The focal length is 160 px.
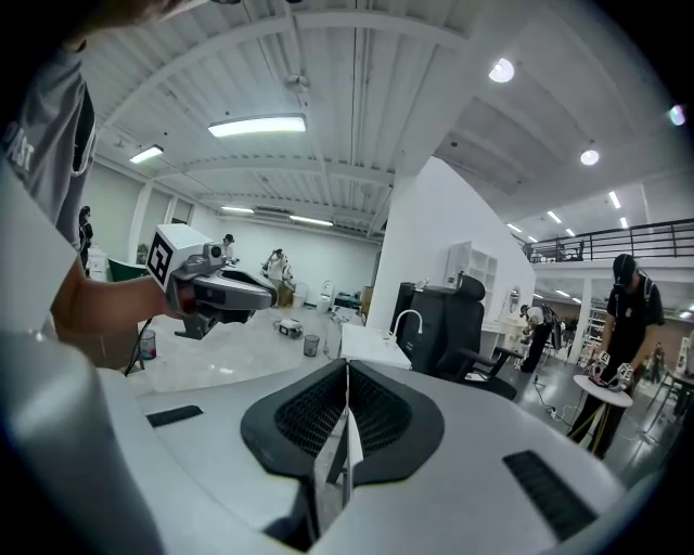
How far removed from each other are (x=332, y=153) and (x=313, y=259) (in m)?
3.397

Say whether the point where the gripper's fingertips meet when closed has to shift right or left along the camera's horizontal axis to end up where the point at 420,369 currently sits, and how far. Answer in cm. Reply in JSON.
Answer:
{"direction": "right", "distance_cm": 66.7}

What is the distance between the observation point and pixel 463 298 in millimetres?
1153

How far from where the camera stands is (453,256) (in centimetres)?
244.7

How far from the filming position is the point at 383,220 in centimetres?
339.5

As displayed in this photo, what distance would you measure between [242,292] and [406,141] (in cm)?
213.0

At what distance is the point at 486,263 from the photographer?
2.368 m

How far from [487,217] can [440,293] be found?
266.7 cm

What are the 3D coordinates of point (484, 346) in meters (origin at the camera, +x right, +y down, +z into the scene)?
(2.506, 1.249, 2.373)

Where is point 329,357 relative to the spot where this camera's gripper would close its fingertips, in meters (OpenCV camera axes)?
(-0.240, 0.975, 1.904)

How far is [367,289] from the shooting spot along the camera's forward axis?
2.889 meters

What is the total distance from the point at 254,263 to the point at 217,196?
7.770 ft

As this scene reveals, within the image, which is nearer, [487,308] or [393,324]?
[393,324]

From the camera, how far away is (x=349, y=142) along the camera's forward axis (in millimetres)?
1652

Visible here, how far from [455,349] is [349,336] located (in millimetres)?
843

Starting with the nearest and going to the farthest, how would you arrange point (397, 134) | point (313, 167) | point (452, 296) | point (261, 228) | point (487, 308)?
point (452, 296) → point (397, 134) → point (313, 167) → point (487, 308) → point (261, 228)

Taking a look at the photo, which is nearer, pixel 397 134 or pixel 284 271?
pixel 397 134

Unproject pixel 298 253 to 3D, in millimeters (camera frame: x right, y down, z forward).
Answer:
(-1545, -801, 4977)

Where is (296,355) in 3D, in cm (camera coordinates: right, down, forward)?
(-75.3, 112.0, 221.3)

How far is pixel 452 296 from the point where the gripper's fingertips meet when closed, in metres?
1.295

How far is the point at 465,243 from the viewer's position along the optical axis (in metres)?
2.200

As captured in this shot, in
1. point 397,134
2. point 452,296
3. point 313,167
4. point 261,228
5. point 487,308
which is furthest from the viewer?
point 261,228

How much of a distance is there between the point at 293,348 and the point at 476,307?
2.428 m

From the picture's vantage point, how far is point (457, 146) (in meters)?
3.699

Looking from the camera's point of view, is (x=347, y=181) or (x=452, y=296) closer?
(x=452, y=296)

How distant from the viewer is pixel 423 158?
139.1cm

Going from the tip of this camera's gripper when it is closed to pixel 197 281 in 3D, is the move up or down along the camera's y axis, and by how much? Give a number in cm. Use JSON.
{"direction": "up", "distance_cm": 5.0}
